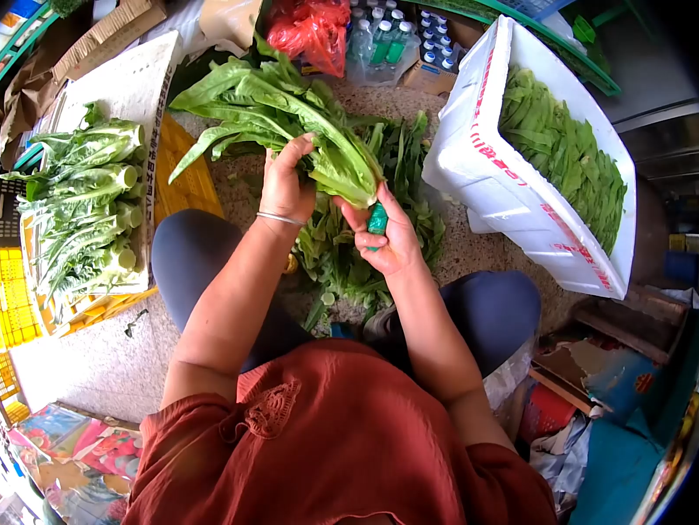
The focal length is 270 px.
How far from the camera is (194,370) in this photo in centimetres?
22.9

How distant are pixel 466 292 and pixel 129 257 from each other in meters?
0.522

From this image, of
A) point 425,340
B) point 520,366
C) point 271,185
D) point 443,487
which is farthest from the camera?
point 520,366

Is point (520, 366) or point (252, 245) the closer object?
point (252, 245)

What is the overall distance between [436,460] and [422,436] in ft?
0.094

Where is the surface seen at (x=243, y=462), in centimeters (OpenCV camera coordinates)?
(-7.3, 14.3, 14.2)

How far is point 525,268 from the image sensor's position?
84.2cm

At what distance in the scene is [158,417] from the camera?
0.167 metres

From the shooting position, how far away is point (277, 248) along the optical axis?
289mm

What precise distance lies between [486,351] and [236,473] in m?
0.343

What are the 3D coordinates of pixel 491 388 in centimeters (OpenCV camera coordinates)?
(46.8, 39.6, 71.1)

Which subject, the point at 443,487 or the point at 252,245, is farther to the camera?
the point at 252,245

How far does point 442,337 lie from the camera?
0.326 m

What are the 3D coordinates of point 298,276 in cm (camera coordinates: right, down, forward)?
(-13.6, 3.8, 70.9)

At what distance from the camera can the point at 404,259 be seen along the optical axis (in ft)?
1.125

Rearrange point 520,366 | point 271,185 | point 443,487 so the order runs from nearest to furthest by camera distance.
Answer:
point 443,487
point 271,185
point 520,366

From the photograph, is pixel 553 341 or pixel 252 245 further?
pixel 553 341

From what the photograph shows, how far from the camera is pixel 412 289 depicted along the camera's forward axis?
34.3 centimetres

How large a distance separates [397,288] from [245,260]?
7.71 inches

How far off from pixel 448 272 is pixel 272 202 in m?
0.653

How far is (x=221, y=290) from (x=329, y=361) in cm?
14.4

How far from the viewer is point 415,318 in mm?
340

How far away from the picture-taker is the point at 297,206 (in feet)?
0.980
